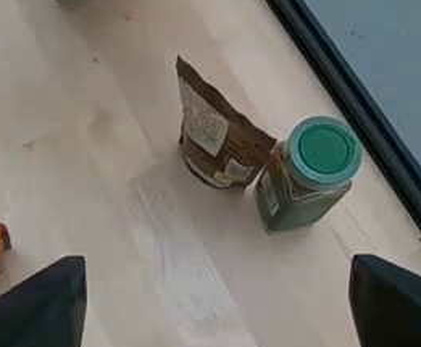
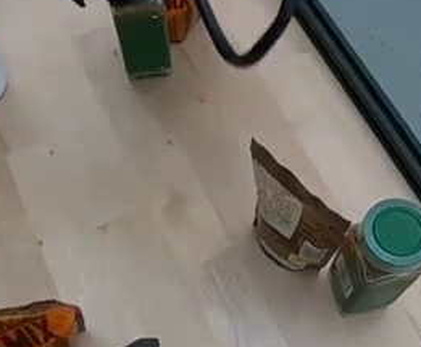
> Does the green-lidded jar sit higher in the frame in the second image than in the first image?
no
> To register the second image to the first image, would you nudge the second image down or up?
up
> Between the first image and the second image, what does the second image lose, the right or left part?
right
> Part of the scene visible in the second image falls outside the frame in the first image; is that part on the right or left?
left
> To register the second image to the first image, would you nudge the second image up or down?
up
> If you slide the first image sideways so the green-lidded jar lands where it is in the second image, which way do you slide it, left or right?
right
